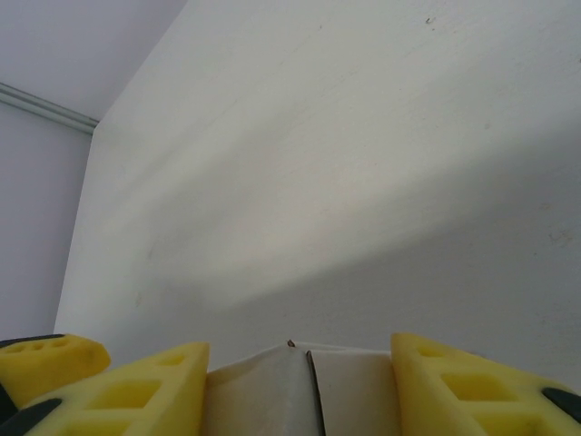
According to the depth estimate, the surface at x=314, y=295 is 20.3 cm from the camera.
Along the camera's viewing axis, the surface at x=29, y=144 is 66.6 cm out.
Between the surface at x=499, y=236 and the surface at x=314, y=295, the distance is 10.1 cm.
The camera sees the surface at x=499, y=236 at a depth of 14.1 cm.
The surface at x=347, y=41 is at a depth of 23.6 cm.
